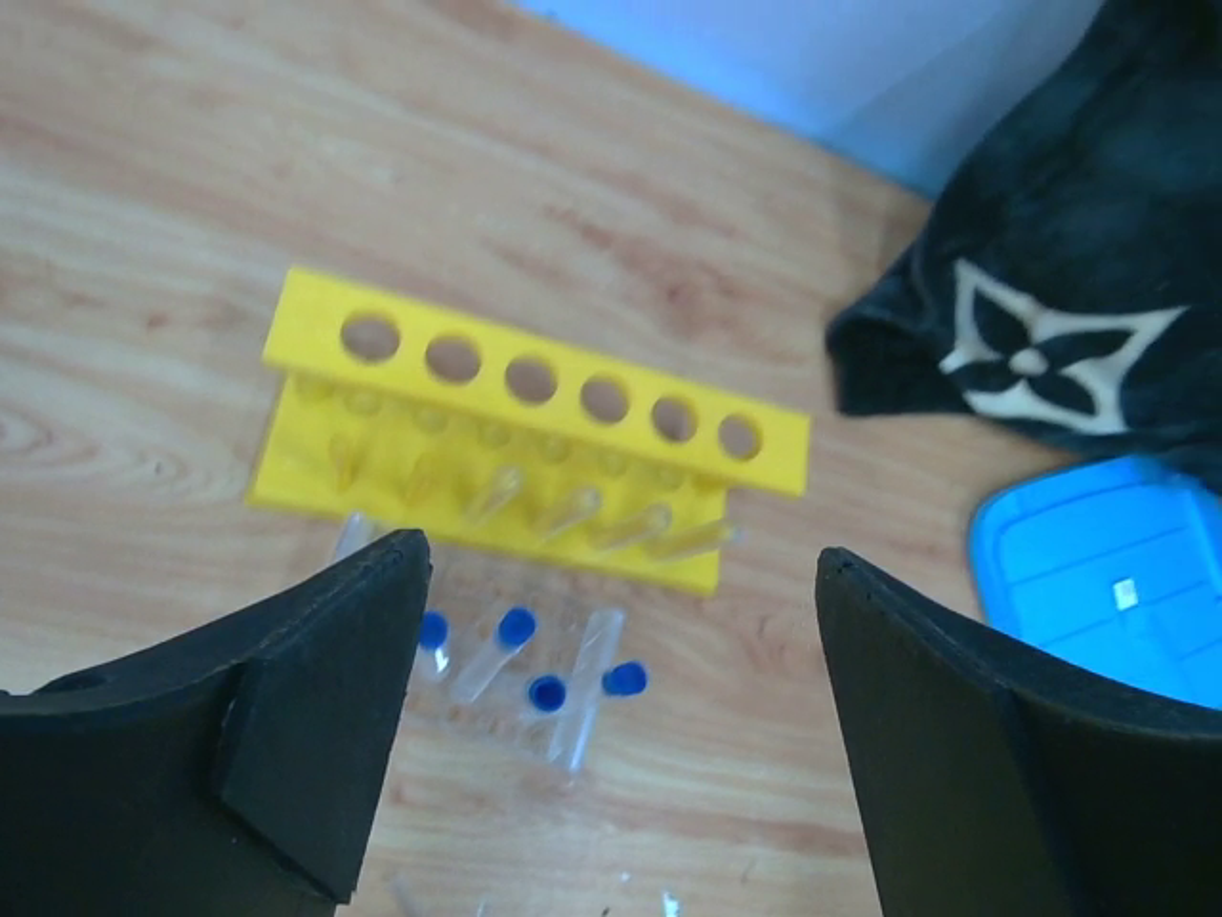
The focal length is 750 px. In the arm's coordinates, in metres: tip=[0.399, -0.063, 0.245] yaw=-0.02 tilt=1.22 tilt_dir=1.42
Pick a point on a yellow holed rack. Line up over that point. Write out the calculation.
Yellow holed rack: at (533, 430)
Going straight down, the gripper lands at: (453, 644)
Offset right in the image ≈ 0.010 m
Offset up in the image ≈ 0.078 m
Image right, in the arm's axes = (cos(yaw), sin(yaw)) = (cos(-0.02), sin(-0.02)) = (1.000, -0.020)
Image up, in the arm's axes = (-sin(yaw), cos(yaw)) = (0.020, 1.000)
Move = offset right · image right + offset up · image up = 0.010 · (1.000, -0.020) + 0.078 · (0.020, 1.000) = (0.012, 0.078) m
New position = tip + move = (0.399, -0.063) + (0.012, 0.078) = (0.411, 0.015) m
Distance to move = √(0.012² + 0.078²) = 0.079 m
Lined up before moving (within 0.02 m)? 0.079 ≥ 0.02, so no
